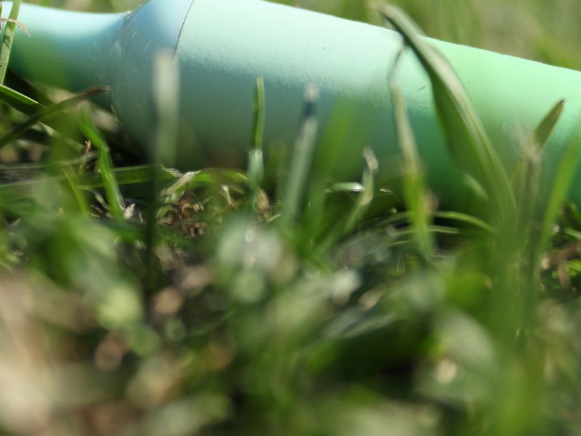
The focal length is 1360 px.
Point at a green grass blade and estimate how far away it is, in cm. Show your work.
Pixel: (458, 119)
Endpoints: (394, 6), (513, 217)
Size in pixels = √((513 - 394)² + (217 - 6)²) = 242 px
Real size ≈ 3.0 cm
Distance from the camera = focal length × real size / size in pixels = 1360 × 3.0 / 242 = 16.9 cm
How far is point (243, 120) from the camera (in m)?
0.178
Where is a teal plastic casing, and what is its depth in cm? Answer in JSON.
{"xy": [367, 104], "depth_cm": 17.7}
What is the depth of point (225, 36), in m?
0.179
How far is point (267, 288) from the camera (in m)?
0.157
